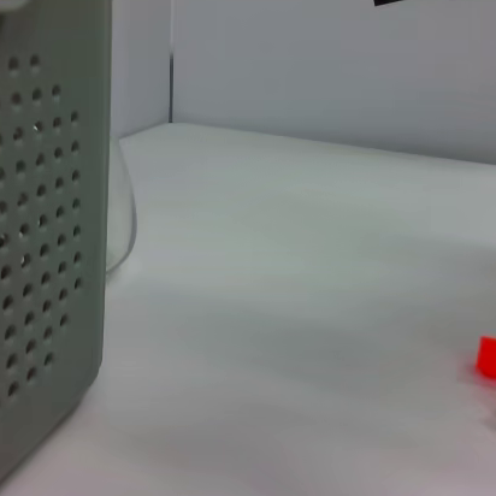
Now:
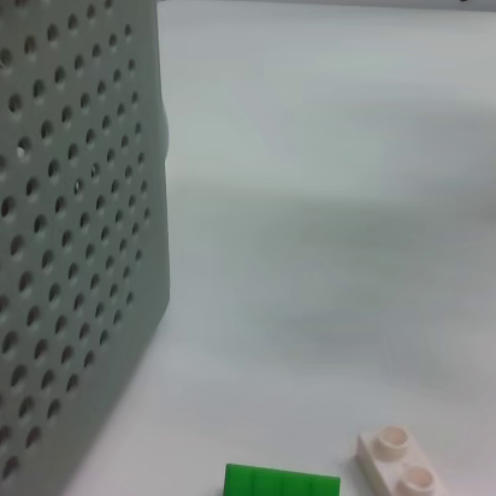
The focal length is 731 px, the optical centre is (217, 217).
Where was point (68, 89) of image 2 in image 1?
[3, 154]
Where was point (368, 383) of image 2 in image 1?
[270, 471]
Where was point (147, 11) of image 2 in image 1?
[100, 104]
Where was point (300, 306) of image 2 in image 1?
[224, 396]
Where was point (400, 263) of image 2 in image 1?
[329, 368]
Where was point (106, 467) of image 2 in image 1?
out of view
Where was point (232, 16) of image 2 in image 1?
[231, 141]
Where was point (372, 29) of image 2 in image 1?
[357, 165]
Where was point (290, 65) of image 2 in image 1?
[273, 187]
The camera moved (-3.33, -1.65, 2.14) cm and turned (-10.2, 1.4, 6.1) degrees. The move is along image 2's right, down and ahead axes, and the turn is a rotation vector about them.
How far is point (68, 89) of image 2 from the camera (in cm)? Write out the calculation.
Match in image 1: (3, 154)
Lens distortion: small
Without the rotation = (3, 154) rotated by (10.2, -1.4, -6.1) degrees = (-36, 44)
Parallax in x = -36 − 68 = -104 px
Pixels from centre = -36 − 217 = -253 px
Depth = (focal length × move right − pixels from centre × move ahead) ÷ parallax = (731 × (-3.33) − (-253) × 2.14) ÷ (-104) = (-2434.23 − (-541.42)) ÷ (-104) = -1892.81 ÷ (-104) = 18.2 cm
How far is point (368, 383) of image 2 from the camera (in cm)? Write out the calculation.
Match in image 1: (270, 471)
Lens distortion: small
Without the rotation = (270, 471) rotated by (10.2, -1.4, -6.1) degrees = (269, 326)
Parallax in x = 269 − 368 = -99 px
Pixels from centre = 269 − 217 = 52 px
Depth = (focal length × move right − pixels from centre × move ahead) ÷ parallax = (731 × (-3.33) − 52 × 2.14) ÷ (-99) = (-2434.23 − 111.28) ÷ (-99) = -2545.51 ÷ (-99) = 25.7 cm
